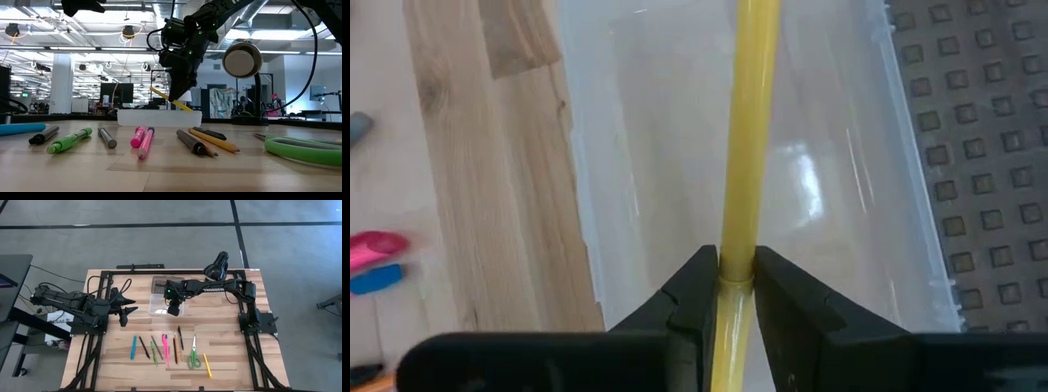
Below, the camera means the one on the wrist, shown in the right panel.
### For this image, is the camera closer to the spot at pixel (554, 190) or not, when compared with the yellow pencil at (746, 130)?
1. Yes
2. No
2.

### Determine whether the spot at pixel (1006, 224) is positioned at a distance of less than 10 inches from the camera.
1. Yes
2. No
1.

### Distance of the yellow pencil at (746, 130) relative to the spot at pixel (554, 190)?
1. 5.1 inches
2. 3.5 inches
1.

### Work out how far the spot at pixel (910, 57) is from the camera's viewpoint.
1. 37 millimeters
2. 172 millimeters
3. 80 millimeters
2.

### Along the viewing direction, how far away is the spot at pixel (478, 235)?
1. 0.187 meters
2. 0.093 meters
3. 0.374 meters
1.

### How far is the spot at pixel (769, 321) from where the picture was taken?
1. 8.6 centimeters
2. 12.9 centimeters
1.

